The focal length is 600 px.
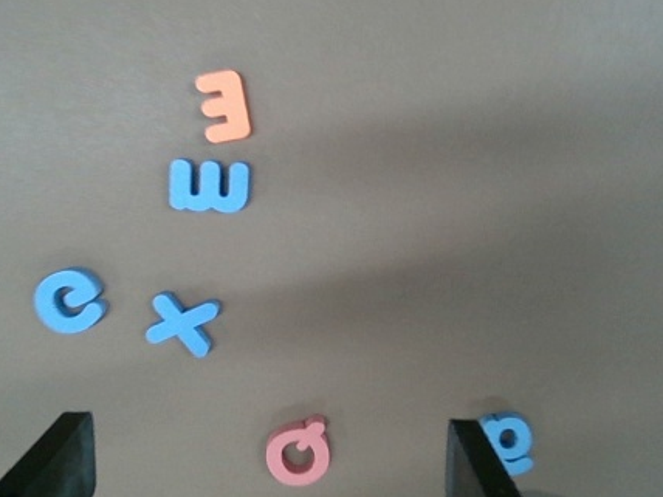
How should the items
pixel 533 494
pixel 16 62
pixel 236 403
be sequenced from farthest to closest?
pixel 533 494
pixel 236 403
pixel 16 62

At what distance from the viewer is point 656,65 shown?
0.290 meters

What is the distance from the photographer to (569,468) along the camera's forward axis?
13.10 inches

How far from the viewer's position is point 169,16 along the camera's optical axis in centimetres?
27.1

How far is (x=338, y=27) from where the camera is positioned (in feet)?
0.909

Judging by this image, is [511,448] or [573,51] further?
[511,448]

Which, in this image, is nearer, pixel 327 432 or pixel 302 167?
pixel 302 167

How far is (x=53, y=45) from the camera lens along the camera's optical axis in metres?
0.270

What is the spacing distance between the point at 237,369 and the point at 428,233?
4.69 inches

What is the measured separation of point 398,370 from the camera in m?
0.315

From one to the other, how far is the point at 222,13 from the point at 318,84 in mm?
55

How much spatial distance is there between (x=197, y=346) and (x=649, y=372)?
236 mm

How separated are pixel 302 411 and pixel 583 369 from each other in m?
0.148

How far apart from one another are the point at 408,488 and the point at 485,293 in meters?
0.114

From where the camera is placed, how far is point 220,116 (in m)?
0.282

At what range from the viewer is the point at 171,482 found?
32.0 centimetres

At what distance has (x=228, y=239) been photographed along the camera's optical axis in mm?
295

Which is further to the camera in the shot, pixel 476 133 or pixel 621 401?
pixel 621 401

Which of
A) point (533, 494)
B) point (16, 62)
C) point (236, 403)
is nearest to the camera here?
point (16, 62)

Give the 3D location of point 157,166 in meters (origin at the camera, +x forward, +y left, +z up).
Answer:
(0.285, 0.084, 0.040)

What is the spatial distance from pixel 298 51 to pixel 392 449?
210 millimetres

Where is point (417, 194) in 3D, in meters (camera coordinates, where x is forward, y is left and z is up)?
(0.296, -0.042, 0.027)

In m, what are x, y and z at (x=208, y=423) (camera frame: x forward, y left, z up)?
(0.315, 0.064, -0.091)
